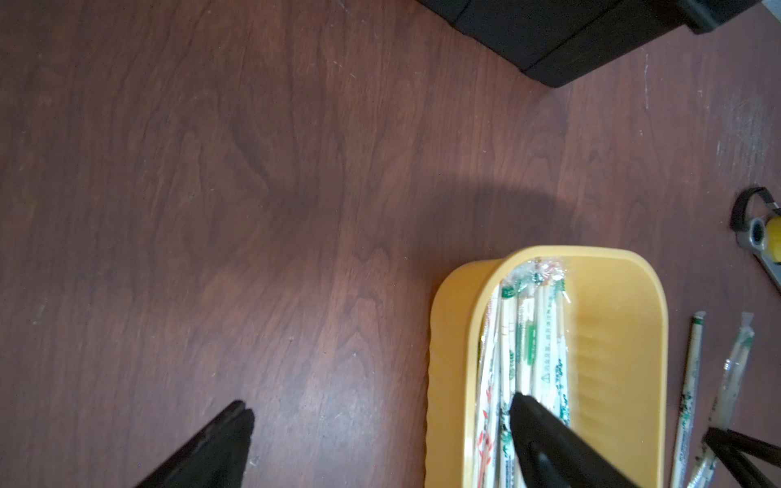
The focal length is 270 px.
Say whether the arm needs to shift left or right to align with the shallow yellow plastic tray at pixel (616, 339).
right
What's the camera depth reading for the shallow yellow plastic tray? Measure in mm. Leave out the unit.
208
